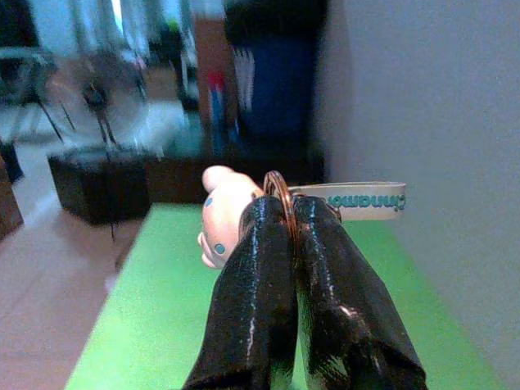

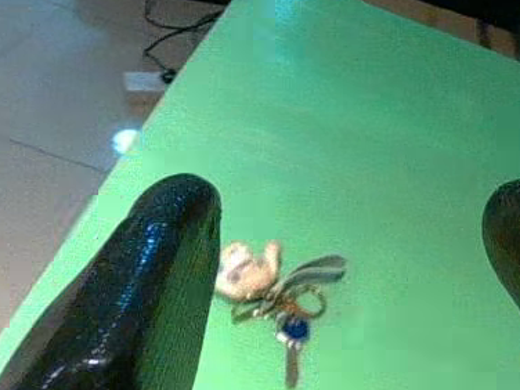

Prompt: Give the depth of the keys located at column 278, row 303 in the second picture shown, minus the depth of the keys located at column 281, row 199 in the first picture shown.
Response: 0.231 meters

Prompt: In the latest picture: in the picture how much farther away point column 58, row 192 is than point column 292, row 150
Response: 0.565 meters

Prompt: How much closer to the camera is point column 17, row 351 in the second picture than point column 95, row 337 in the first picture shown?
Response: 0.313 meters

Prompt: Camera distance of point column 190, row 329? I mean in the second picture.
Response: 0.085 meters

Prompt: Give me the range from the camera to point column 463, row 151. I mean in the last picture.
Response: 0.464 meters

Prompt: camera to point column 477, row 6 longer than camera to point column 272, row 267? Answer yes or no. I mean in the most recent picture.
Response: yes

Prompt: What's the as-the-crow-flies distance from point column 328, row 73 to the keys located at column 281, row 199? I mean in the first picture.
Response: 0.899 meters

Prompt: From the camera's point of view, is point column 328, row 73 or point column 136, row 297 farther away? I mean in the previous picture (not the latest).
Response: point column 328, row 73

